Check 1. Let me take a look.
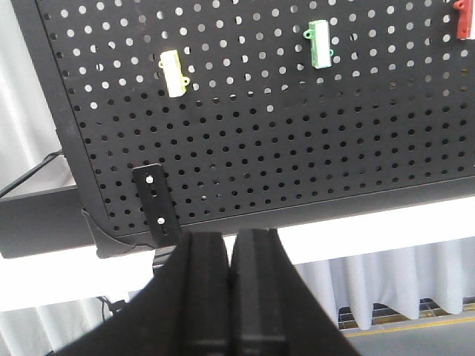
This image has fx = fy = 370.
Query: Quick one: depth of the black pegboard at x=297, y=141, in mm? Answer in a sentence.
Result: The black pegboard at x=297, y=141 sits 350 mm from the camera.
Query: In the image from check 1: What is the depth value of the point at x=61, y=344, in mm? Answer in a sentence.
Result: The range from the camera to the point at x=61, y=344 is 1299 mm.
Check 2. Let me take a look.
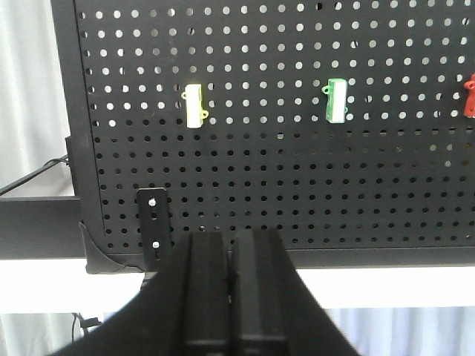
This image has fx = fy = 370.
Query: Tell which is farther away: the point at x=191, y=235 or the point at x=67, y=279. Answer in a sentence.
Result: Of the point at x=191, y=235 and the point at x=67, y=279, the one with the larger depth is the point at x=67, y=279.
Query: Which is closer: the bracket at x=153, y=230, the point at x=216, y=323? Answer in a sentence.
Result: Out of the bracket at x=153, y=230 and the point at x=216, y=323, closest to the camera is the point at x=216, y=323.
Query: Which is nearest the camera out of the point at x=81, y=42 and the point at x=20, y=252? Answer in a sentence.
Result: When the point at x=81, y=42 and the point at x=20, y=252 are compared by distance to the camera, the closer is the point at x=81, y=42.
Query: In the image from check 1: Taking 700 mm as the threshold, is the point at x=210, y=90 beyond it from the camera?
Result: No
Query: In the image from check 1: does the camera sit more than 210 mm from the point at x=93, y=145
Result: Yes
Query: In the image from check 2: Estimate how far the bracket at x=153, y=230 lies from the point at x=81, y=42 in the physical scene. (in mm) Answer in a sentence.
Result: The direct distance between the point at x=81, y=42 and the bracket at x=153, y=230 works out to 191 mm.
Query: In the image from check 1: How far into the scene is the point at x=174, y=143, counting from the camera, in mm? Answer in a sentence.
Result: The point at x=174, y=143 sits 354 mm from the camera.
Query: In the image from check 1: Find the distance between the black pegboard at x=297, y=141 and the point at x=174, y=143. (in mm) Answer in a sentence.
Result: The actual distance between the black pegboard at x=297, y=141 and the point at x=174, y=143 is close to 118 mm.
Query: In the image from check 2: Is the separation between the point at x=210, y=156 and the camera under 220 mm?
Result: No
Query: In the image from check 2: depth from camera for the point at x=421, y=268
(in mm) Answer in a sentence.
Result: The camera is separated from the point at x=421, y=268 by 384 mm.
